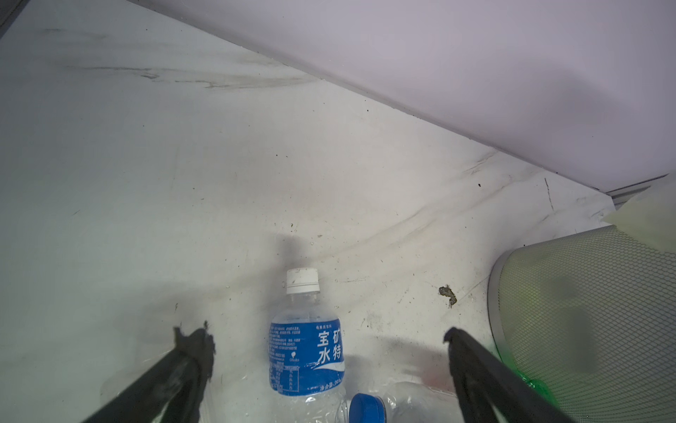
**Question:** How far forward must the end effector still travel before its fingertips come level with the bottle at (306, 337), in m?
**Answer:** 0.062 metres.

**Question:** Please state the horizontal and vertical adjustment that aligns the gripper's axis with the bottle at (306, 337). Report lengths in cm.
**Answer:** Left 2.1 centimetres; down 8.2 centimetres.

